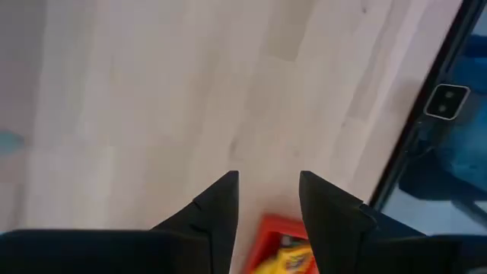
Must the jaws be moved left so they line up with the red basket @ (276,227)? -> Nope
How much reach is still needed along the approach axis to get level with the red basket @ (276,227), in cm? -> 17.7 centimeters
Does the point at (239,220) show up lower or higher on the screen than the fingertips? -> Lower
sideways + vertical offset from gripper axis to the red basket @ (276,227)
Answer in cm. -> 3.1 centimeters to the right and 17.1 centimeters down
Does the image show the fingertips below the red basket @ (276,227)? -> Nope
